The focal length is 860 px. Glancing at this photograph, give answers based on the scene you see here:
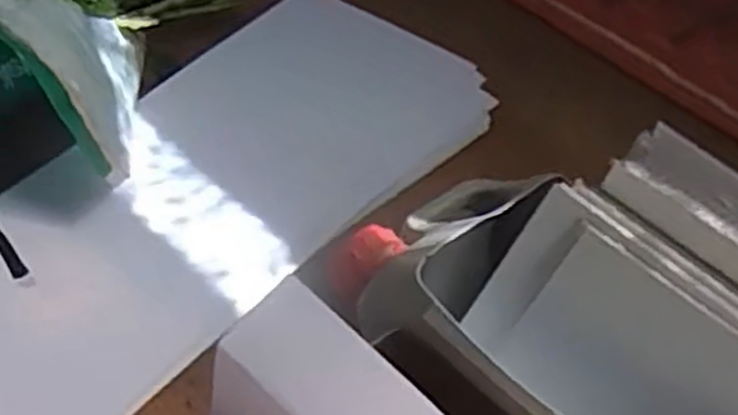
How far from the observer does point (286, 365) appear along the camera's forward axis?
1.392ft

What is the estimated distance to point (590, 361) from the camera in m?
0.543

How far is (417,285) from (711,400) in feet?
0.595

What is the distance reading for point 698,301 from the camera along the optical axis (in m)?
0.526

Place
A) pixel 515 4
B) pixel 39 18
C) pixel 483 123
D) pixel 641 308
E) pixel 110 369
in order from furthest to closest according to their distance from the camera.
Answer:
pixel 515 4, pixel 483 123, pixel 39 18, pixel 110 369, pixel 641 308

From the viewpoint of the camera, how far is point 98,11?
0.753 metres

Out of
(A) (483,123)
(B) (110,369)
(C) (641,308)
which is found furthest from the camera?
(A) (483,123)

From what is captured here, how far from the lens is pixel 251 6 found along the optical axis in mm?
898

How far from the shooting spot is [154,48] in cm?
80.6

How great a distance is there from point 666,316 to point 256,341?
9.91 inches

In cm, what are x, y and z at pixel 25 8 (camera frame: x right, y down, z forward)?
(-27.3, -15.9, 66.6)

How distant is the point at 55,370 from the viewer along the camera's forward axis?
0.580 m

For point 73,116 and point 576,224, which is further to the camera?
point 73,116

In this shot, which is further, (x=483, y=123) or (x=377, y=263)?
(x=483, y=123)

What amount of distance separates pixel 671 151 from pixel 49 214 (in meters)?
0.464

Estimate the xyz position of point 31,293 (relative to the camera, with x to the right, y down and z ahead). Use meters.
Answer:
(-0.256, 0.065, 0.625)

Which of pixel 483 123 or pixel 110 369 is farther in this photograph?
pixel 483 123

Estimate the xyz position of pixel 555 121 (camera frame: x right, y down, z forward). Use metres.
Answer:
(0.174, -0.080, 0.840)

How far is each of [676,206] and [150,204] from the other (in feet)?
1.306

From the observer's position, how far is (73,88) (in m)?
0.663

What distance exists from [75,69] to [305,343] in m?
0.372

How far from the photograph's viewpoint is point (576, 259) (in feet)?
1.817

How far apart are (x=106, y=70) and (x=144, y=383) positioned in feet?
0.929
